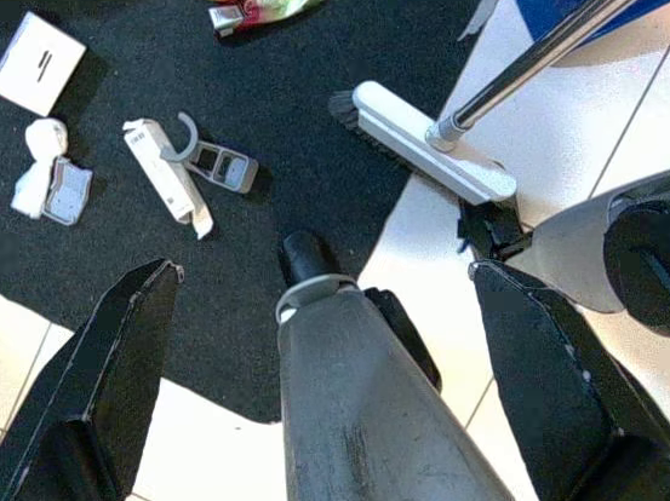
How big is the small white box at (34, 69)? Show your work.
Actual size ≈ 10.4 cm
Edges: (15, 105), (57, 28)
Size in the image = √((57 − 15)² + (105 − 28)²) = 88 px
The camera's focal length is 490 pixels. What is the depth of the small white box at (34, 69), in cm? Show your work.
Depth = focal length × actual size ÷ size in the image = 490 × 10.4 ÷ 88 = 57.9 cm
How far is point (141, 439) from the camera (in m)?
0.084
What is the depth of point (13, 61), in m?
0.578
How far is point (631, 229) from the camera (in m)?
0.274
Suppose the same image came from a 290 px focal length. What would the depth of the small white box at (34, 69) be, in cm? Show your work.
Depth = focal length × actual size ÷ size in the image = 290 × 10.4 ÷ 88 = 34.3 cm
